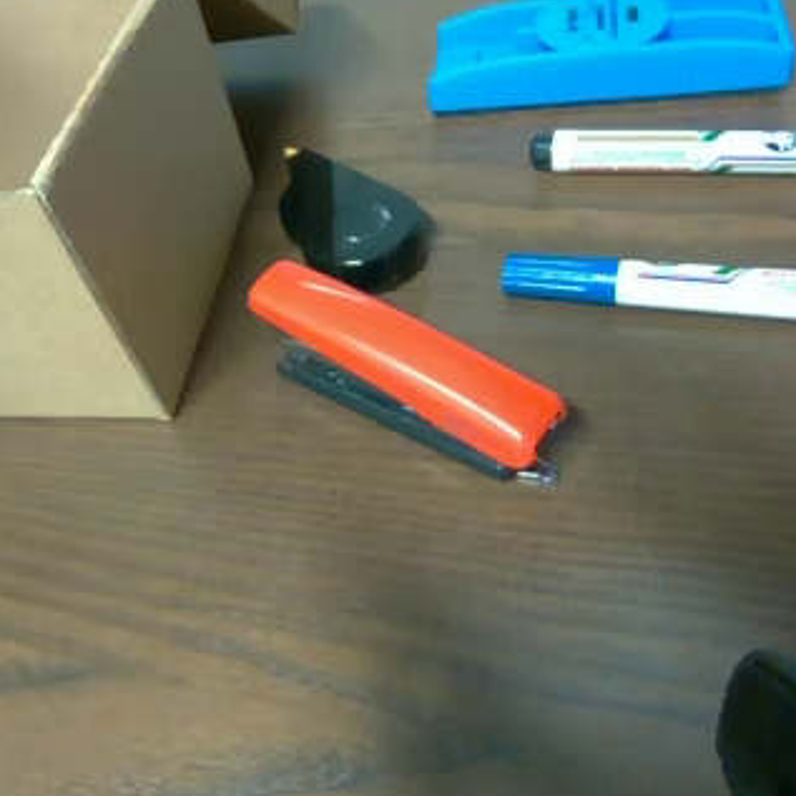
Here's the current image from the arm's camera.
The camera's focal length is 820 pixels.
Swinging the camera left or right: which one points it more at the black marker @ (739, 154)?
right

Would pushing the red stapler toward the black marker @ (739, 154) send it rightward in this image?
yes

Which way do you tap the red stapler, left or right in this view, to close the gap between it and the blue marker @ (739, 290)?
right

